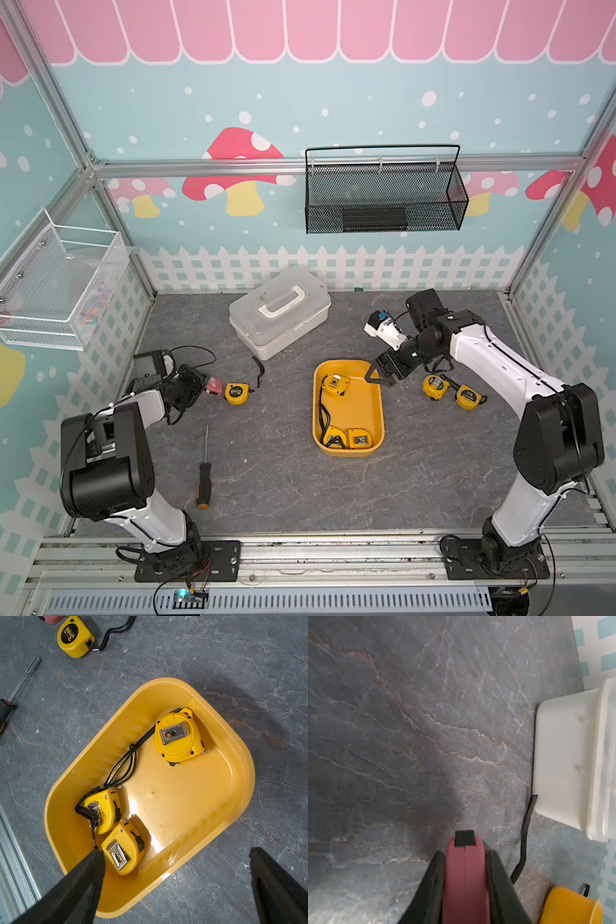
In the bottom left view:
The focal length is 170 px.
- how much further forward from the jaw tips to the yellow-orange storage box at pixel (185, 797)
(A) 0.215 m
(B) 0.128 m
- (B) 0.128 m
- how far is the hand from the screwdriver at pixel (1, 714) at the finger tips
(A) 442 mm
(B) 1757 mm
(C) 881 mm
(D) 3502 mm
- (A) 442 mm
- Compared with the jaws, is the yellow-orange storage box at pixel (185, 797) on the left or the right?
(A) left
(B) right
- (B) right
